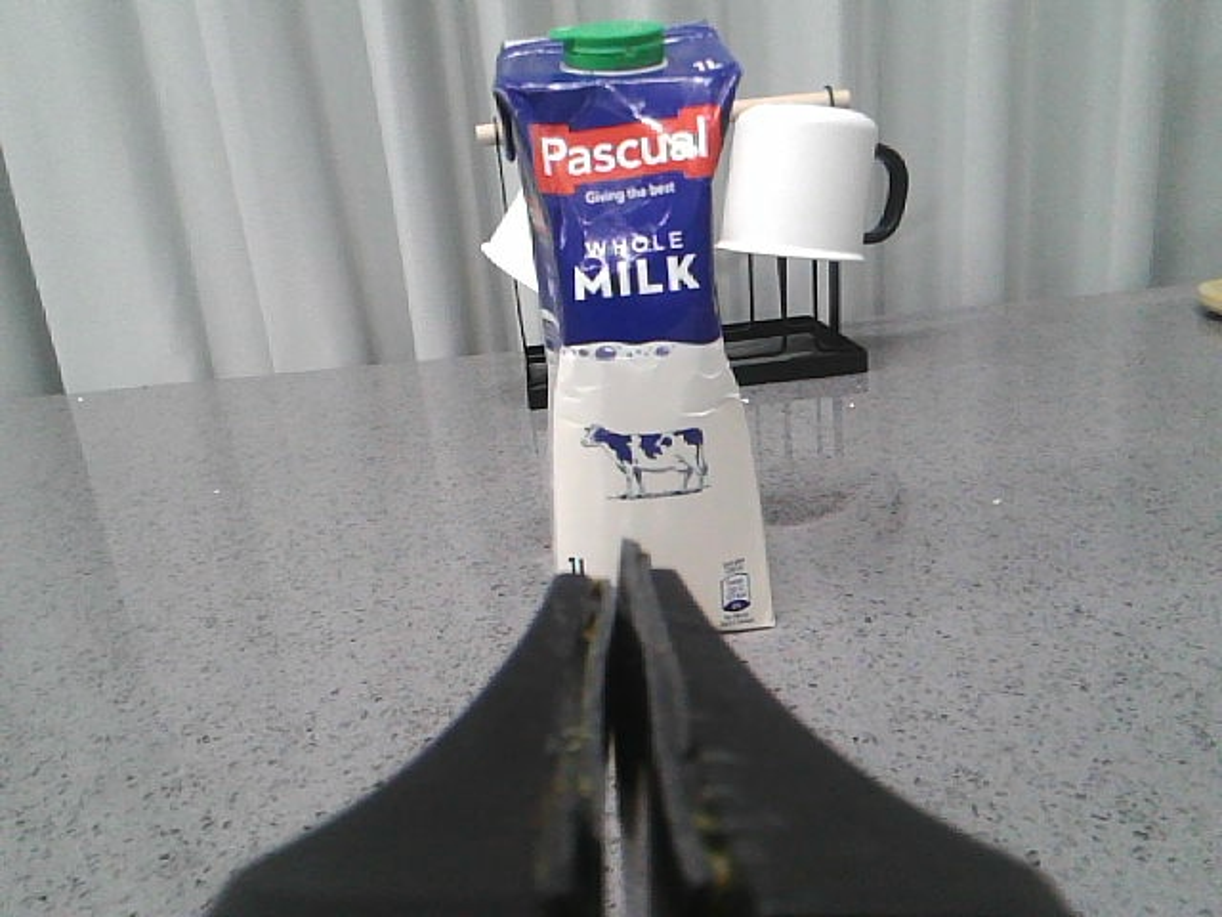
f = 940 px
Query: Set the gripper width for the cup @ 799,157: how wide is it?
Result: Roughly 8.2 centimeters
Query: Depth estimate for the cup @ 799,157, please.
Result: Roughly 54.1 centimeters
